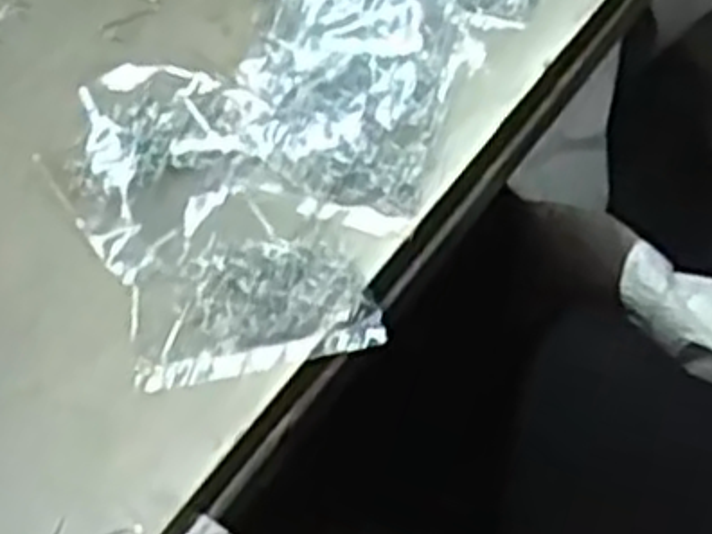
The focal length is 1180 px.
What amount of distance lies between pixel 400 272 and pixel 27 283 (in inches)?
6.10

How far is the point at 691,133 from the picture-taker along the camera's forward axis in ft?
3.030

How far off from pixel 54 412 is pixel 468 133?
8.55 inches

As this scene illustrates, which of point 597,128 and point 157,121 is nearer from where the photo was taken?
point 157,121

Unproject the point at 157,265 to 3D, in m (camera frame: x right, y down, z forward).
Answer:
(-0.083, -0.001, 0.492)

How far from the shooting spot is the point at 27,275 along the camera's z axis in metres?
0.495

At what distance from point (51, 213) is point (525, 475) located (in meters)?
0.271

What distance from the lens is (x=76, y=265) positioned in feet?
1.628

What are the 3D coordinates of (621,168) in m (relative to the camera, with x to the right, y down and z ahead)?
(0.205, -0.076, 0.910)

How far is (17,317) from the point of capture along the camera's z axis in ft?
1.588

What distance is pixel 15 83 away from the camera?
1.847ft

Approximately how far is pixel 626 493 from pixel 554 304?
0.109m

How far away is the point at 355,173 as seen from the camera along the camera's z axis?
512 mm

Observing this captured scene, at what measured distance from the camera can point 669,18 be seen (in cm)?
79.2

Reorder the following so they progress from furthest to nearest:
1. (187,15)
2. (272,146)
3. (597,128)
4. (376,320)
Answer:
(597,128) → (187,15) → (272,146) → (376,320)

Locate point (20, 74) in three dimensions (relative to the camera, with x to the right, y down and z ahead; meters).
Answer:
(-0.161, -0.092, 0.568)

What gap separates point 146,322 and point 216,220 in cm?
5.4

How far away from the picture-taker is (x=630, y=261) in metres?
0.646

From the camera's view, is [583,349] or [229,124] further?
[583,349]

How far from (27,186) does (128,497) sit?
0.157 m

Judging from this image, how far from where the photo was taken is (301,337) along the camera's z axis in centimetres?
47.1

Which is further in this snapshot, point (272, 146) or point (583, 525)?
point (583, 525)

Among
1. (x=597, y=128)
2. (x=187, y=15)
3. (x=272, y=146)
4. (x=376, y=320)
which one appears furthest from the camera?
(x=597, y=128)
